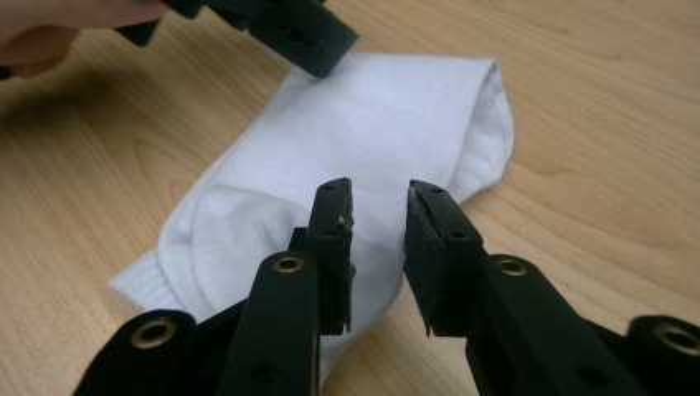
estimated 3D distance, the sock seen at <372, 124> to the surface at <279, 98> (cm): 5
the sock seen at <372, 124> camera range (cm): 15
closer to viewer the surface at <567, 109> vs the surface at <160, 306>: surface at <160, 306>
